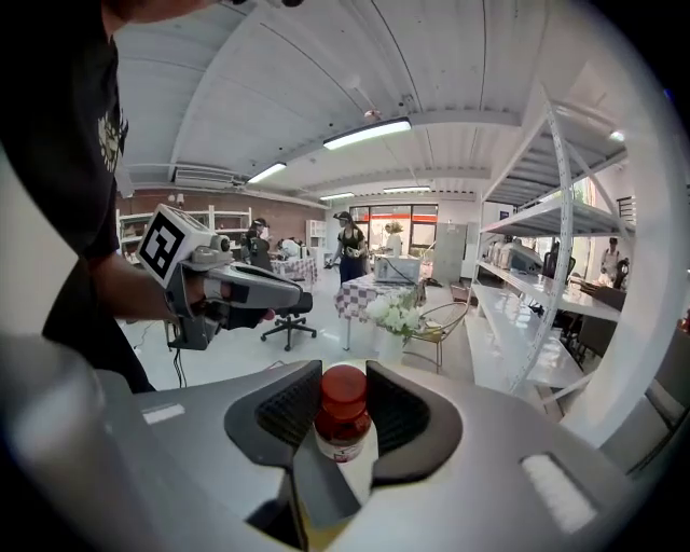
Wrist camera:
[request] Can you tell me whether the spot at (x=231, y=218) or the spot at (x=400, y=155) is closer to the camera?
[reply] spot at (x=400, y=155)
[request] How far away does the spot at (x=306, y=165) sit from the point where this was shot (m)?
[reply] 3.16
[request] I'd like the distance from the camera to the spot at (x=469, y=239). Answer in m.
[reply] 4.00
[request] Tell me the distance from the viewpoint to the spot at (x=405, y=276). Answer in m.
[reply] 1.50
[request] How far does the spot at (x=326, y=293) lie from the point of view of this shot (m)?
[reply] 3.43
